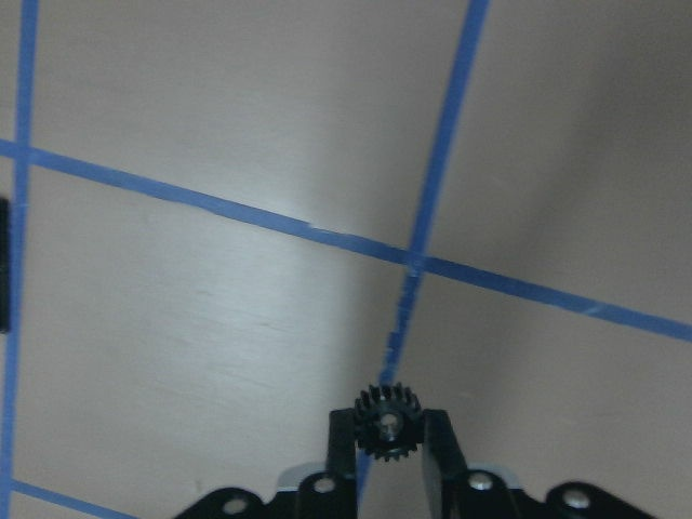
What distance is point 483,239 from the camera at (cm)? 27.7 centimeters
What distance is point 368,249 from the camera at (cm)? 28.5 centimeters
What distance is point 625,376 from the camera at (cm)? 28.9 centimeters
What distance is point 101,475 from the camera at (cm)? 34.6 centimeters
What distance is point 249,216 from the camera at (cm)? 28.6 centimeters
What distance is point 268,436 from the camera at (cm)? 32.4 centimeters
